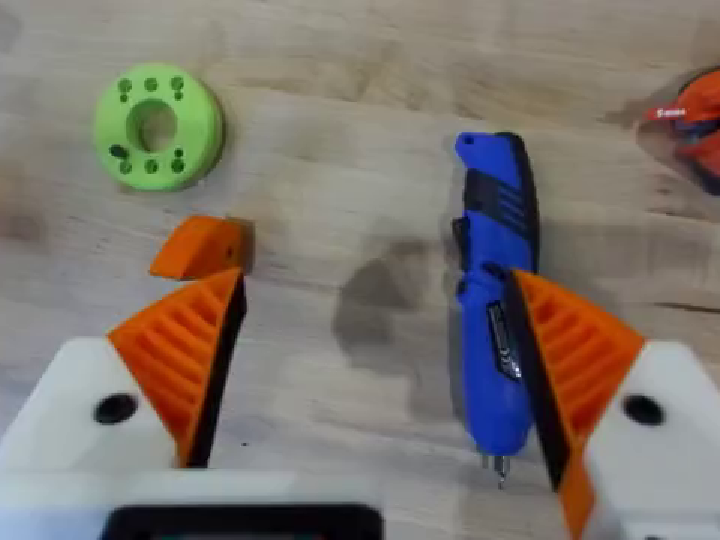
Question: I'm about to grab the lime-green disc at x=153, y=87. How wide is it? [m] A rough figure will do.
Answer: I'd estimate 0.09 m.

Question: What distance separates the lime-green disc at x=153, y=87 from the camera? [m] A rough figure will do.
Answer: It's 0.39 m away.

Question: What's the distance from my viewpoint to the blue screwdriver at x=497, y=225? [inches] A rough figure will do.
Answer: It's about 13 in away.

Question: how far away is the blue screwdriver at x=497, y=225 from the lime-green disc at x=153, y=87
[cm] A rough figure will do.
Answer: I'd say 26 cm.

